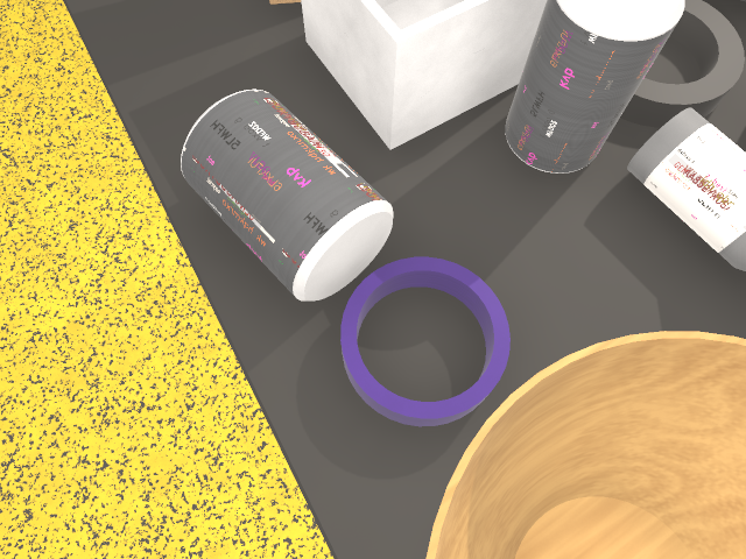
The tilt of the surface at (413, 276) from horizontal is 89 deg.
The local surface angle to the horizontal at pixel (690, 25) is 90 deg.
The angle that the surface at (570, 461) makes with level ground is 61 deg.
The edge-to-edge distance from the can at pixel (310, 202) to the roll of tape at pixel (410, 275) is 0.4 inches.
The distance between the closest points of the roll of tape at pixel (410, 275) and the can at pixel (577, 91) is 3.9 inches.
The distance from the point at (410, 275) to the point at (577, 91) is 5.4 inches.
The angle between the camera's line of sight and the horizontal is 66 deg.
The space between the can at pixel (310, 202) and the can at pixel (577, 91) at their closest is 4.2 inches.
